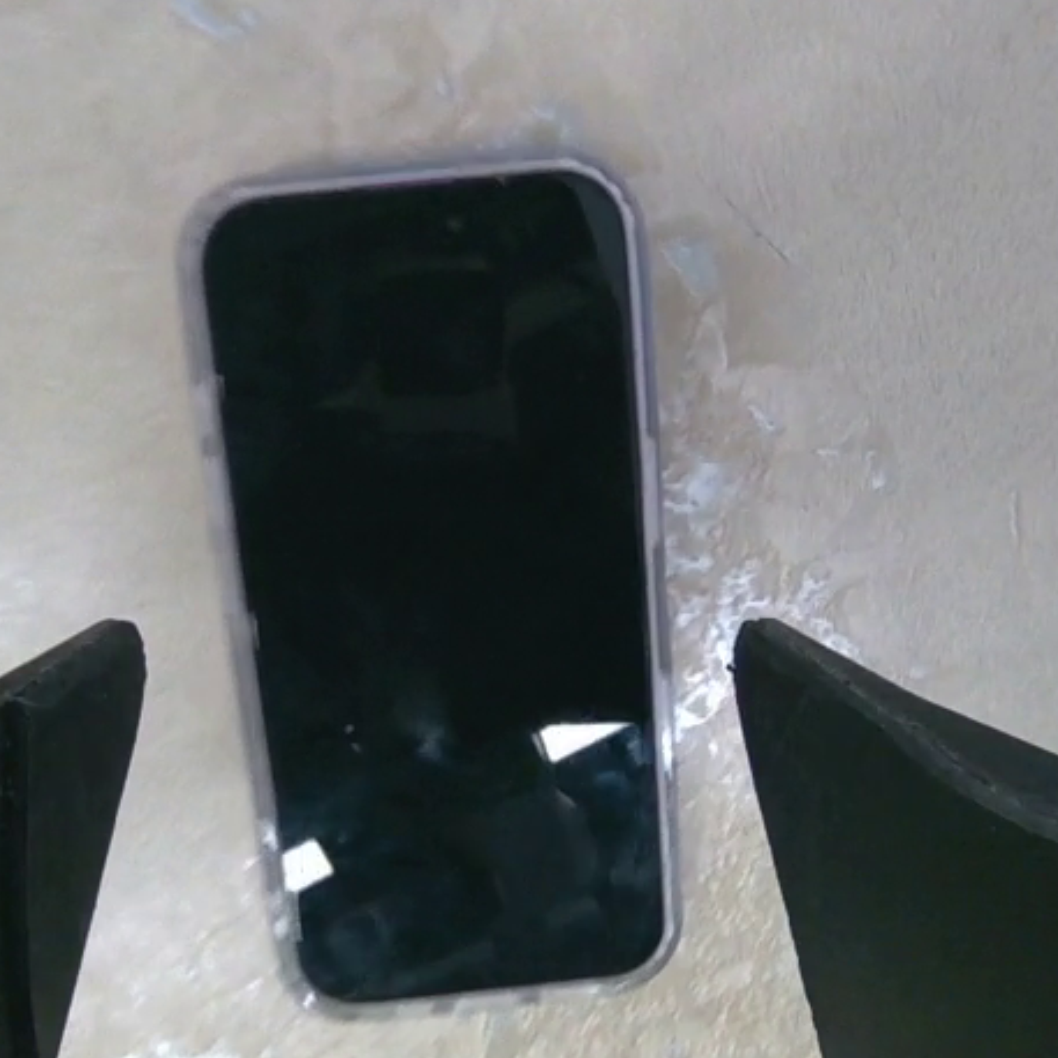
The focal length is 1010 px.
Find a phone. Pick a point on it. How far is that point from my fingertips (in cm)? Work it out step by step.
Where the fingertips would meet: pixel (438, 640), depth ≈ 15.0 cm
Phone: pixel (427, 394), depth ≈ 17.7 cm
Ahead = object depth − fingertip depth = 17.7 − 15.0 = 2.7 cm
Right of the fingertips ≈ -0.2 cm
Down from the fingertips ≈ -4.0 cm
Distance = √(ahead² + right² + down²) = √(2.7² + (-0.2)² + (-4.0)²) = 4.8 cm
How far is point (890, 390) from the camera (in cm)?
18.3
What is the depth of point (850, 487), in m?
0.186
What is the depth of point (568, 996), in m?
0.201
